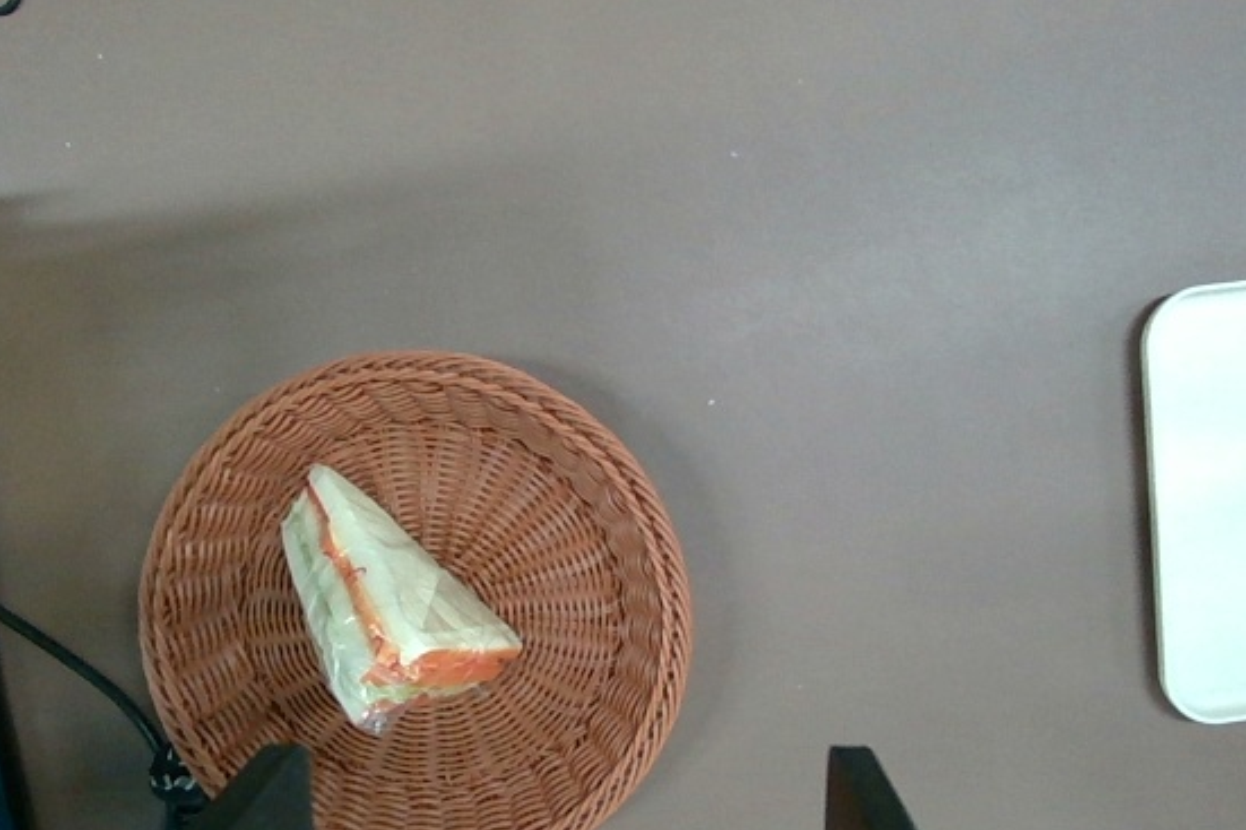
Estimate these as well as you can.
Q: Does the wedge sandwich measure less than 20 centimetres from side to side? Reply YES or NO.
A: YES
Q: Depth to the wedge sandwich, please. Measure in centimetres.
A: The depth at the wedge sandwich is 40.6 centimetres.
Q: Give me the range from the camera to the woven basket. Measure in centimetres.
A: The image puts the woven basket at a depth of 50.7 centimetres.
